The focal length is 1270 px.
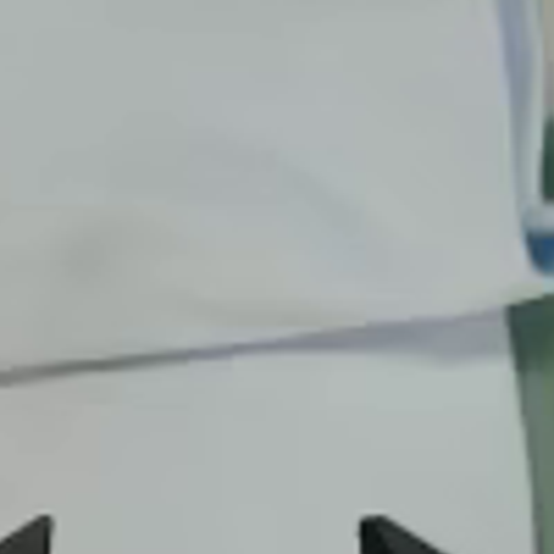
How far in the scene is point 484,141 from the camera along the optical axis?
26.0cm

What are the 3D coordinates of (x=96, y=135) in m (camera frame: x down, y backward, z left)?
(-0.035, -0.310, 0.044)

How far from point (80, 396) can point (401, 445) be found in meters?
0.096

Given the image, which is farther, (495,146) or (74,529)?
(74,529)

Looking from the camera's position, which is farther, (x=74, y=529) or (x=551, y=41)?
(x=74, y=529)

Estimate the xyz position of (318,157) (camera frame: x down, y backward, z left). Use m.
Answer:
(-0.026, -0.280, -0.009)

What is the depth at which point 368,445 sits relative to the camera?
298 mm

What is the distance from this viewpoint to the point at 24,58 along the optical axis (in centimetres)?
31.4

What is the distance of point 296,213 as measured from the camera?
11.34 inches

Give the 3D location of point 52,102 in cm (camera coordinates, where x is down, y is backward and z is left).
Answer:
(-4.4, -31.4, 5.6)

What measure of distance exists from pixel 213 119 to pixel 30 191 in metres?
0.064

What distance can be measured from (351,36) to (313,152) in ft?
0.091

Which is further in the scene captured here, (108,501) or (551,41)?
(108,501)

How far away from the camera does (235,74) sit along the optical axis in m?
0.284

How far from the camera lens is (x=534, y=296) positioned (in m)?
0.264

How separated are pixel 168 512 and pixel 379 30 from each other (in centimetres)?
14.6

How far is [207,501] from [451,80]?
0.437ft

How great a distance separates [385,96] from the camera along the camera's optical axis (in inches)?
10.53

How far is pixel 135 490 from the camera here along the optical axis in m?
0.343

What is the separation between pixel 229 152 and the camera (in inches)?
11.49

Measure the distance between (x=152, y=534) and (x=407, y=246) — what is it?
12.2 centimetres
